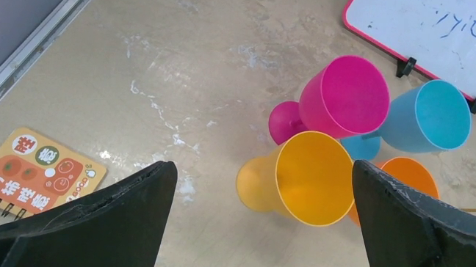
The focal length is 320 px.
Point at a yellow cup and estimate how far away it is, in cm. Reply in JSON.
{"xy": [294, 182], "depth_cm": 37.5}
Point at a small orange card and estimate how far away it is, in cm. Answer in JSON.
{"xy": [35, 176], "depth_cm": 33.8}
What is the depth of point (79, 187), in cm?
34.9
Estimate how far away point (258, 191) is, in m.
0.426
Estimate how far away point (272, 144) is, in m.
0.451
